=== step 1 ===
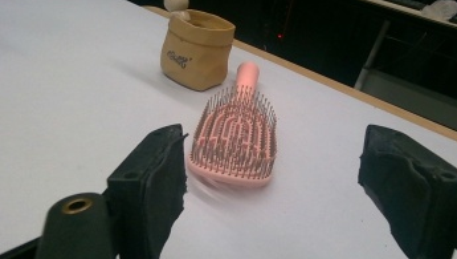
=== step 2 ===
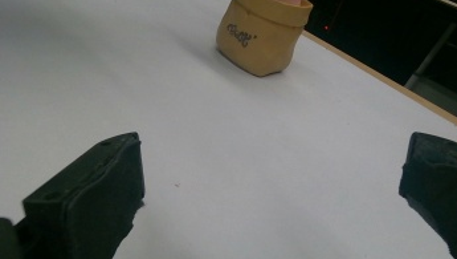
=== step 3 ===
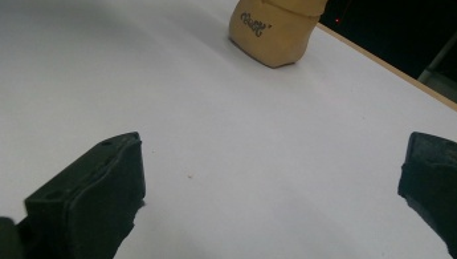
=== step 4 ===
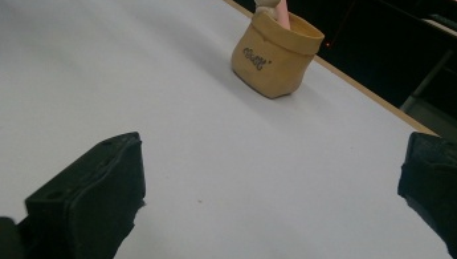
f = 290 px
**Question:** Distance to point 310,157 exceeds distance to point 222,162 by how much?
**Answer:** 4.0 cm more distance.

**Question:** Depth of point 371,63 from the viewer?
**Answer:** Estimated at 162.5 cm.

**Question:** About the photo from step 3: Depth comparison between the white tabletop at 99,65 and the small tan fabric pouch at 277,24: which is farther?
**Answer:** The small tan fabric pouch is more distant.

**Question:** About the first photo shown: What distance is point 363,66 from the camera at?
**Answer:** Looks like 155.6 cm.

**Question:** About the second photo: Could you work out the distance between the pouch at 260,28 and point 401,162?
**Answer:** Estimated: 17.6 cm.

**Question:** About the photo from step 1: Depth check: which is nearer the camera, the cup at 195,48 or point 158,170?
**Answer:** Looks like point 158,170.

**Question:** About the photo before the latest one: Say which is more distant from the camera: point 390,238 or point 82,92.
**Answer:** I think point 82,92.

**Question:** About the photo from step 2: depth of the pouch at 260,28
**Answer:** I'd estimate 26.8 cm.

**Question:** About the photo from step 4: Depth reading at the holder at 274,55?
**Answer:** 28.8 cm.

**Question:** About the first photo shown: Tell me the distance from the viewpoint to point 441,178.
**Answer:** Maybe 6.3 cm.

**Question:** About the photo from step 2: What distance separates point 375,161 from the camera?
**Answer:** It's about 23.4 cm away.

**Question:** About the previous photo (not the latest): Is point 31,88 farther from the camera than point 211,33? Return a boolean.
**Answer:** false

